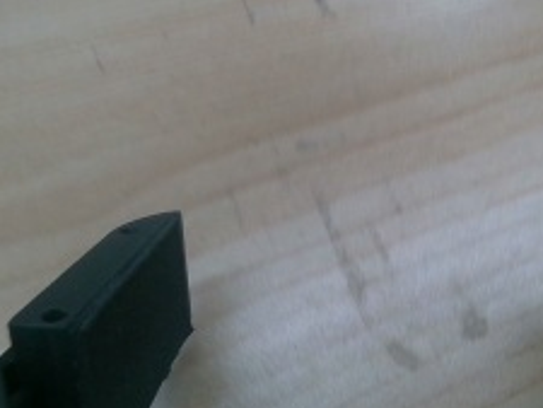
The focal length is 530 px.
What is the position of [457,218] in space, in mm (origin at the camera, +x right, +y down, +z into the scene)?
(52, 4, 141)

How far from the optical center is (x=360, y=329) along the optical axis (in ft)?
0.445

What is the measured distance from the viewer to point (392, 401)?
13.1 cm

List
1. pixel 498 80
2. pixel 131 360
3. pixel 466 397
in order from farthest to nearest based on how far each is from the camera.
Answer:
1. pixel 498 80
2. pixel 466 397
3. pixel 131 360

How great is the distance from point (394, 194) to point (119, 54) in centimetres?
8.9

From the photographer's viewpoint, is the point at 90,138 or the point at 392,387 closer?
the point at 392,387

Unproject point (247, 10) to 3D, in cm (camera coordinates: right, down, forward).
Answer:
(-0.7, -5.8, 16.1)

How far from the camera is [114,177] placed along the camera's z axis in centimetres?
14.8

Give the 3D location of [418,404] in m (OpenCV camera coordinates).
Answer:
(0.038, 0.052, 0.130)

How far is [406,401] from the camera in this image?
0.428 ft

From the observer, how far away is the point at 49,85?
157 mm

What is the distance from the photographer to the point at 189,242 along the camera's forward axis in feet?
0.471

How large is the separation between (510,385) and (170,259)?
0.313 feet

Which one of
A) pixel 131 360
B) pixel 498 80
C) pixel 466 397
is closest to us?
pixel 131 360

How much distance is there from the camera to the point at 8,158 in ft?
0.495

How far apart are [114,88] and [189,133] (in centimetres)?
2.6

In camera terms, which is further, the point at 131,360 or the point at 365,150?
the point at 365,150

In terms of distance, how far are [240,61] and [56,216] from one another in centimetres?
6.6

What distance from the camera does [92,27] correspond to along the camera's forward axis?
16.2cm

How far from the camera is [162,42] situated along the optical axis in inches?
6.27

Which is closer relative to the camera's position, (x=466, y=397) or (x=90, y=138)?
(x=466, y=397)

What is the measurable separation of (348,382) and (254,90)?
0.085 meters
